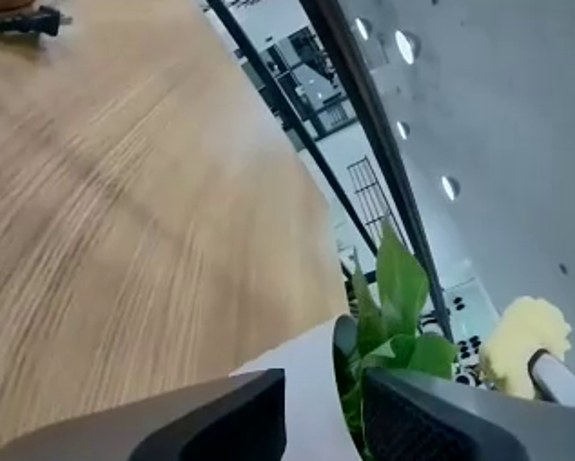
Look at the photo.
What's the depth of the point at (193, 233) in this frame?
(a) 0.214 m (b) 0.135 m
a
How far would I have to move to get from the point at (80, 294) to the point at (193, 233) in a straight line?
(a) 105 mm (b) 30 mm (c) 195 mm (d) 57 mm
a
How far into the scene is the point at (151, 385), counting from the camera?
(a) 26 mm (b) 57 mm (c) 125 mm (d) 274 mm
c
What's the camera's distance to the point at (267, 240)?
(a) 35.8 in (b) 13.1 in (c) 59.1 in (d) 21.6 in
b
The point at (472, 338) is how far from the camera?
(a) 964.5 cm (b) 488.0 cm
b
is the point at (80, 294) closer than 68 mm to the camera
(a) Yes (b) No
b
